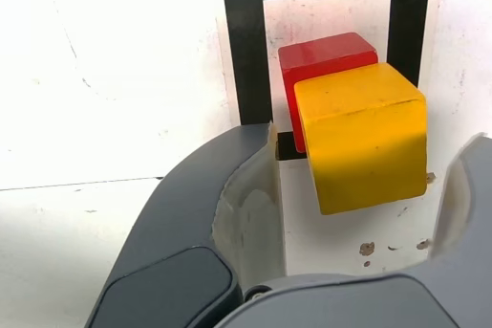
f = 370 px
Tell me how far it is between the red cube @ column 321, row 52 and the yellow cube @ column 366, row 157. I need it in centimeters. No need to be exact. Say it as you would aloud.
six centimetres
How wide is the yellow cube @ column 366, row 157, for grasping purposes (centimeters)? No need to be exact. Say it as you would aloud.
four centimetres
Tell me how far into the scene the yellow cube @ column 366, row 157 sits, measured from the camera. I need it in centimeters. No need to be exact. Say it as you would aloud.
thirteen centimetres
Guess how far the red cube @ column 321, row 52 is from the lens. I need it in centimeters. No need to be exact. Say it as you would aloud.
sixteen centimetres
